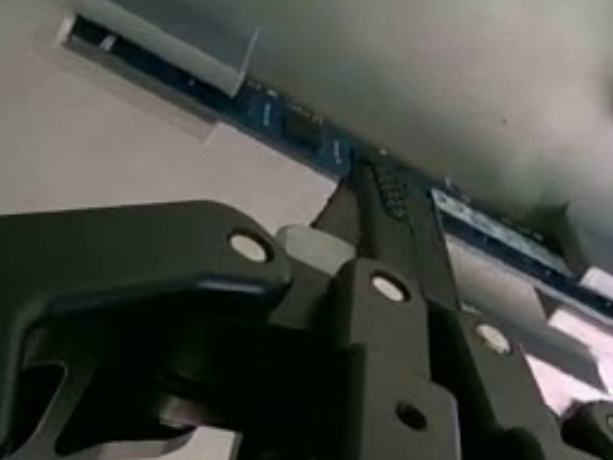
distance camera point (89, 373) -> Approximately 4.1 inches.
I want to know how far point (268, 34) is from the camera. -> Approximately 7.3 inches.
Point (34, 425) vs point (218, 48): is the first one farther from the camera? -> No.
Estimate the camera's range to point (56, 48). -> Approximately 6.4 inches.
